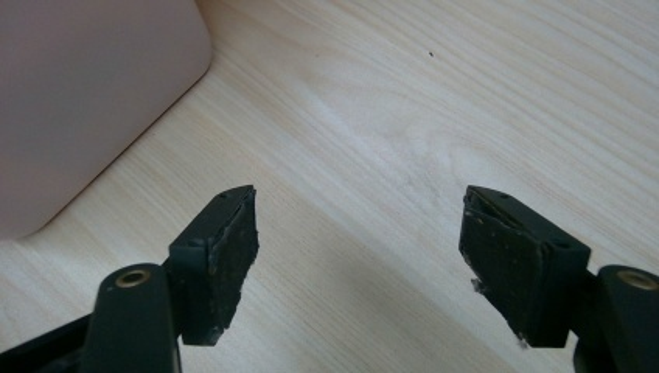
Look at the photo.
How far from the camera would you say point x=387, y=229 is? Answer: 16.4 cm or so.
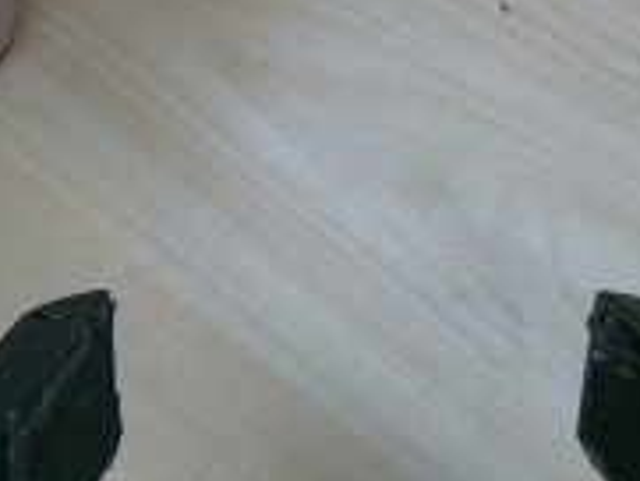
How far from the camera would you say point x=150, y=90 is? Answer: 19.1 cm or so.
